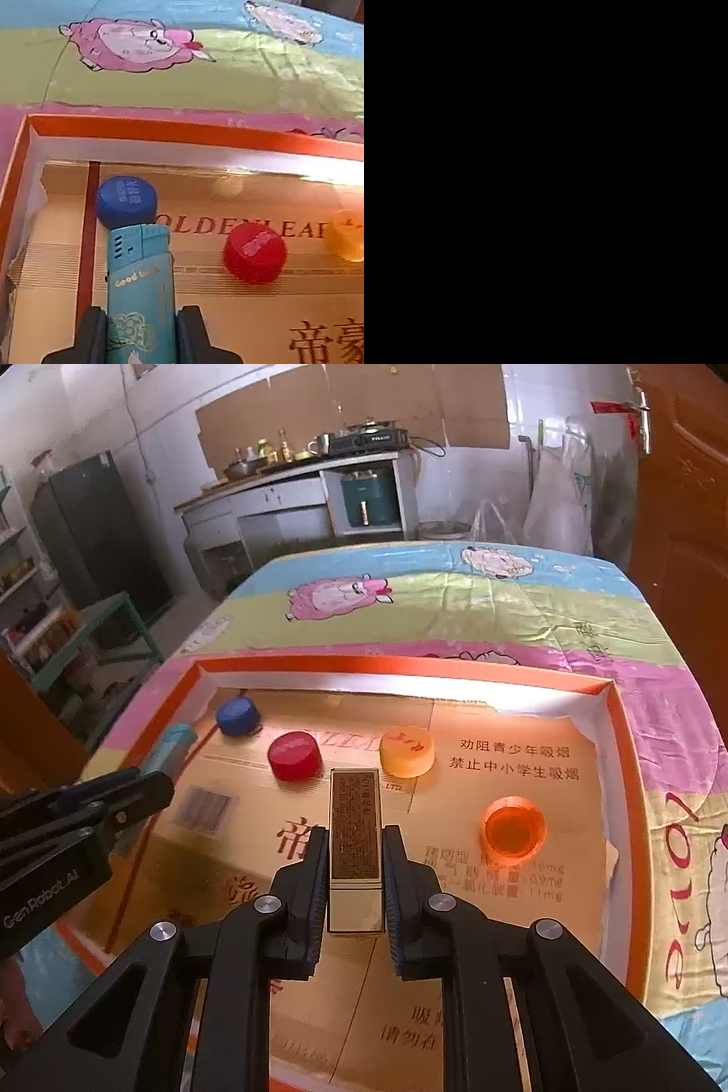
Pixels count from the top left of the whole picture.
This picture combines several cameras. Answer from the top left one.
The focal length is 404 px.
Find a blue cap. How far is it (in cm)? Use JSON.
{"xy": [126, 200], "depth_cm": 19.2}
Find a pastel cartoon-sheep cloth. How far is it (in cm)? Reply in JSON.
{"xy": [148, 52], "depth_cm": 32.0}
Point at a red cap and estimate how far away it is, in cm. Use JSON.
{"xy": [255, 253], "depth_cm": 17.8}
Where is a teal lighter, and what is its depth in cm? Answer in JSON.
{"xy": [141, 334], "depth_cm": 11.8}
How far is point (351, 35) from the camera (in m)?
0.429
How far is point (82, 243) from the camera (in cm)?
18.8
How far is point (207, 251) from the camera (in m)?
0.193
